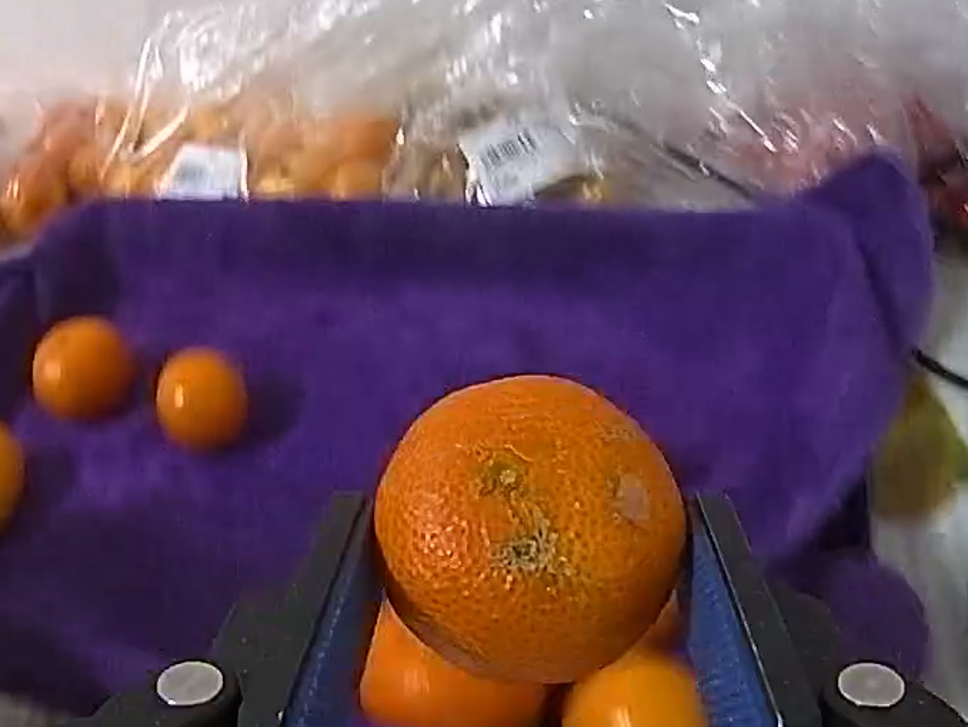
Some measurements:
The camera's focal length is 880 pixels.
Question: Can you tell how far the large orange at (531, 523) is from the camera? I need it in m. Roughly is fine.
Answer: 0.10

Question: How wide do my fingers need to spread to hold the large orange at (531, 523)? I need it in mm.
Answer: 39

